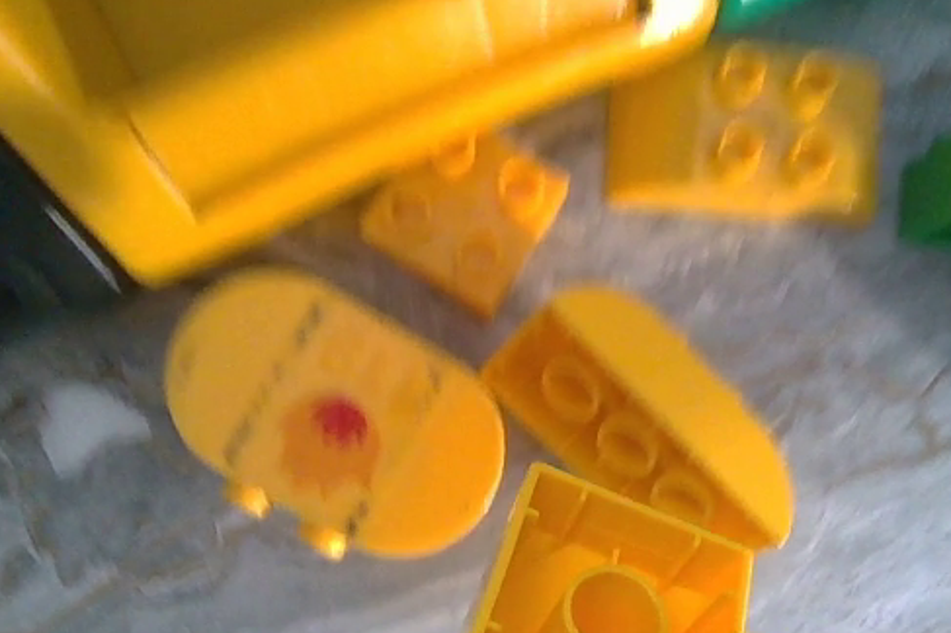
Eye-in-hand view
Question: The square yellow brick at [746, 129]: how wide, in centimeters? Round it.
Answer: I'd put it at 4cm.

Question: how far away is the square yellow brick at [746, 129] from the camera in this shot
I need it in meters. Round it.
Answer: That's 0.16m.

